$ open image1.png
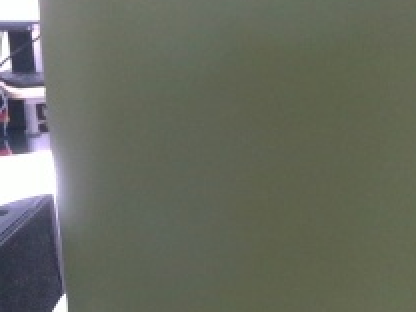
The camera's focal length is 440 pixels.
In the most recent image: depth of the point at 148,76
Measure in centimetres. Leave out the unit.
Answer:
3.6
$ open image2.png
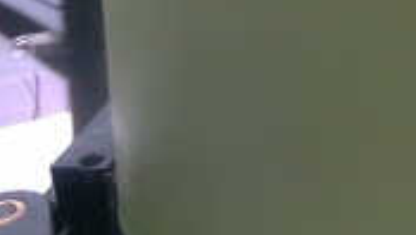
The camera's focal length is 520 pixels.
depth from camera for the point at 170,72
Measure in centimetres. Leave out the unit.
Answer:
5.9
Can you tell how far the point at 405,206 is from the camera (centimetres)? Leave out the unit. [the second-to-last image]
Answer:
3.6
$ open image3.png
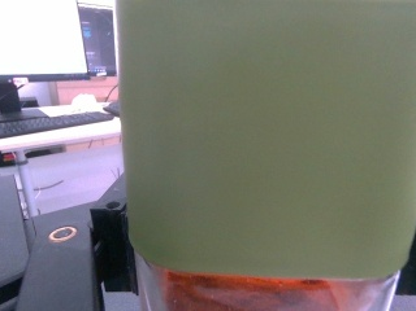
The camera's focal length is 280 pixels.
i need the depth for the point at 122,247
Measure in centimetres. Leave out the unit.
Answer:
8.7
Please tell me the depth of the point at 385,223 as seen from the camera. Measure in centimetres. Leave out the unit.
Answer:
5.7
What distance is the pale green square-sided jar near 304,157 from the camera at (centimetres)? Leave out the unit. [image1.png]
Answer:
3.6
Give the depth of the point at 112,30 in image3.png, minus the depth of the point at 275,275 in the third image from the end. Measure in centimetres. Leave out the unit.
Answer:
130.5
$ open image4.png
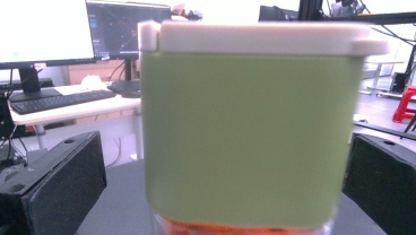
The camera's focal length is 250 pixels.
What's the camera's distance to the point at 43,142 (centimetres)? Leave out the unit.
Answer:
128.0
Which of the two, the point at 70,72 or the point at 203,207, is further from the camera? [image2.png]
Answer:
point at 70,72
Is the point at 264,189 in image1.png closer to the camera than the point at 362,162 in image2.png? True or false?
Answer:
True.
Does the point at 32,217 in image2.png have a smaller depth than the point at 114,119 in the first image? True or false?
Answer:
False.
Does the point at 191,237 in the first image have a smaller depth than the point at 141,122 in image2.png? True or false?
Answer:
True.
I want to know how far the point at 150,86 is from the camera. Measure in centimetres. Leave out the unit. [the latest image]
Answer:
6.2
